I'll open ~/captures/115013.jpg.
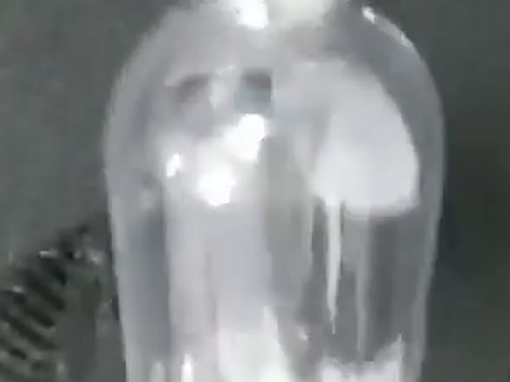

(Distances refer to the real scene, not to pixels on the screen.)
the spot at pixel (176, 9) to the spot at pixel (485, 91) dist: 49 mm.
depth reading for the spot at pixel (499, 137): 127 mm.
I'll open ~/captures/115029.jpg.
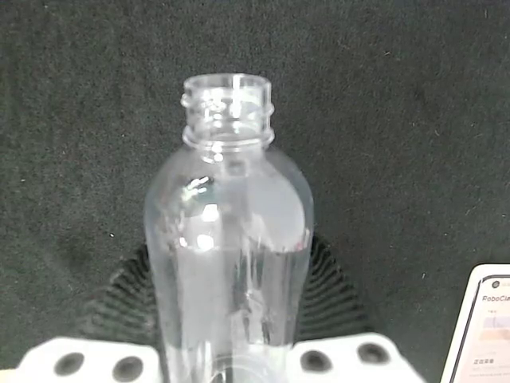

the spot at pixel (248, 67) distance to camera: 178 mm.
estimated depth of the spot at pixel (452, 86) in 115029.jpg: 193 mm.
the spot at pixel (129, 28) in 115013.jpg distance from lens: 114 mm.
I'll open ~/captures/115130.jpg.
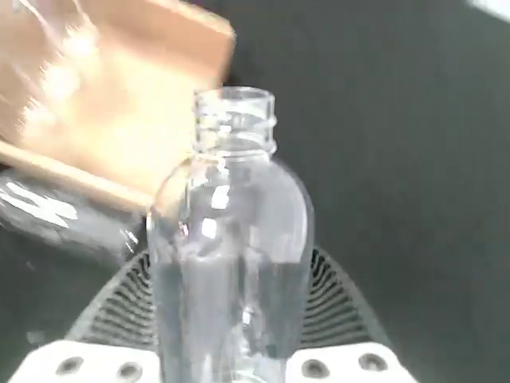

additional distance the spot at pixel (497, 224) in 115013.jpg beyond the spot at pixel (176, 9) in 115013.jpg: 25 mm.
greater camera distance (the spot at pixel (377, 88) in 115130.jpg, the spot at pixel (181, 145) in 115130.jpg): The spot at pixel (377, 88) in 115130.jpg.
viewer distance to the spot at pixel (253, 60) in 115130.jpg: 339 mm.
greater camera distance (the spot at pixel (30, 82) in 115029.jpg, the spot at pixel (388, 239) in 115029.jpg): The spot at pixel (388, 239) in 115029.jpg.
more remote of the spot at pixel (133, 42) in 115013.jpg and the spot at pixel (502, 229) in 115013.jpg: The spot at pixel (502, 229) in 115013.jpg.
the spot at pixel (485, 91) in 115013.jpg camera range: 122 mm.
